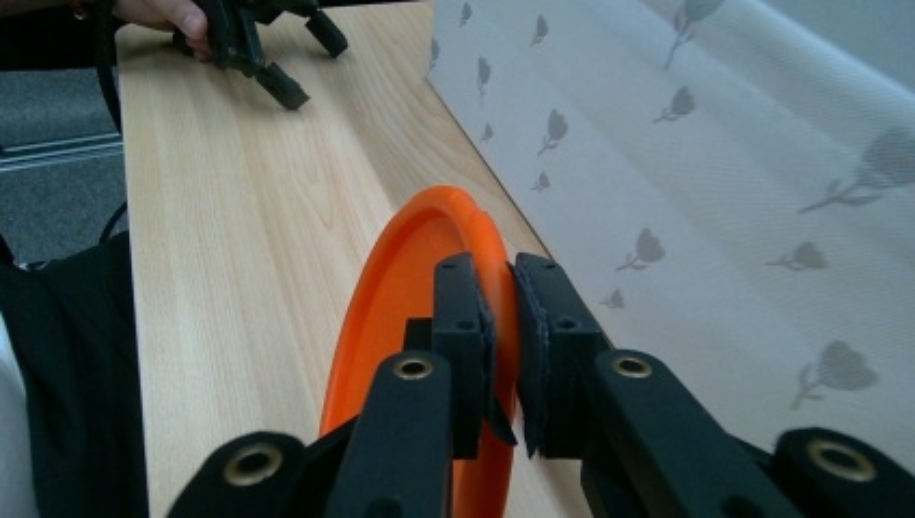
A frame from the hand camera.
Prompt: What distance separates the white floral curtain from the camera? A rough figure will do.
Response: 8in

